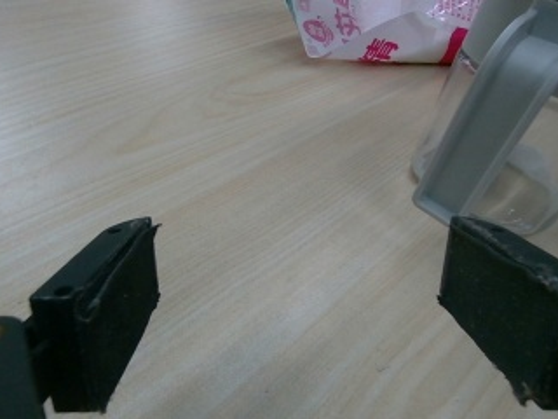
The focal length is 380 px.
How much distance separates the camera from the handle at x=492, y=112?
12.7 cm

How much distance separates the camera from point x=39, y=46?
26.7 cm

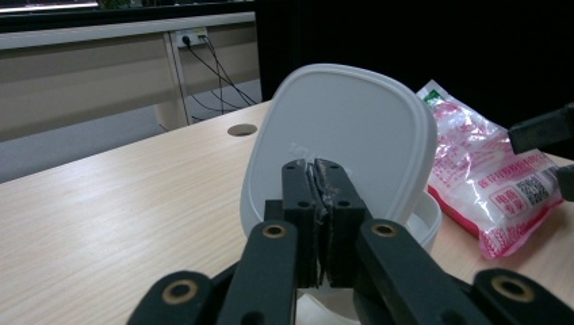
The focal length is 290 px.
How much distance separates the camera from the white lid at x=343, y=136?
11.9 cm

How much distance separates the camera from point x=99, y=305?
22.1 cm

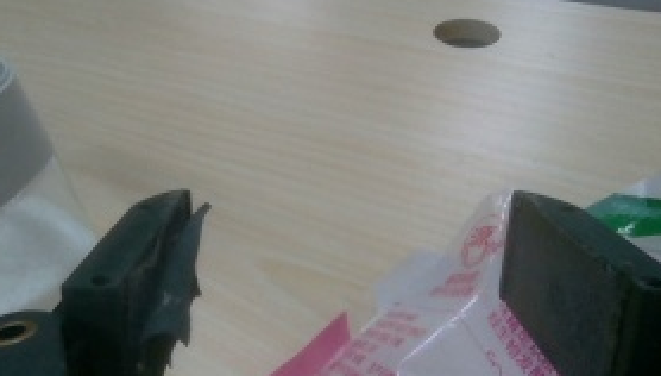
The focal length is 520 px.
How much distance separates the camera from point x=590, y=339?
7.7 cm

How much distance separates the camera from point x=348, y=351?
16.4 cm

